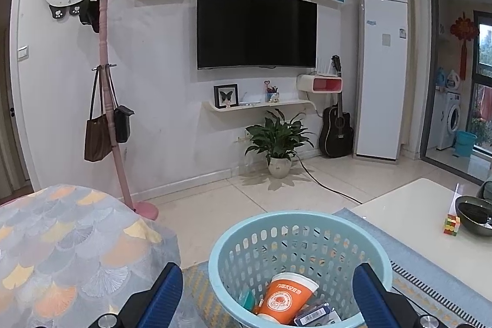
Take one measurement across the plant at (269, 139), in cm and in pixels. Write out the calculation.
Real size ≈ 50.6 cm
Endpoints: (244, 153), (301, 124)
Apparent size = √((301 - 244)² + (153 - 124)²) = 64 px
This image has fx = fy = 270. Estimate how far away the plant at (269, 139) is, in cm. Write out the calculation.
Depth = focal length × real size / apparent size = 270 × 50.6 / 64 = 213.5 cm
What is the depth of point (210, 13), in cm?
148.0
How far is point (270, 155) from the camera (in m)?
2.070
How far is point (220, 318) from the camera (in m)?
0.564
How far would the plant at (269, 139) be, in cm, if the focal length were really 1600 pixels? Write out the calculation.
Depth = focal length × real size / apparent size = 1600 × 50.6 / 64 = 1265.0 cm
